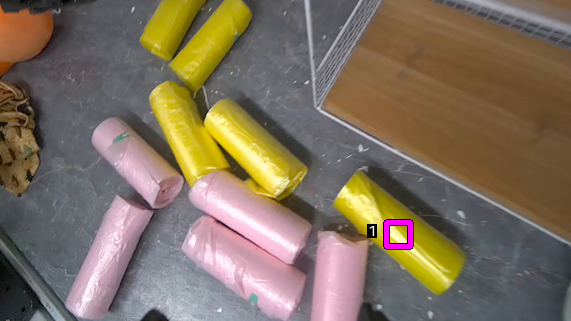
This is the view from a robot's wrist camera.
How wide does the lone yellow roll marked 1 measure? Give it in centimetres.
Around 5 centimetres across.
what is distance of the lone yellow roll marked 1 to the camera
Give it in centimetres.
Depth: 32 centimetres.
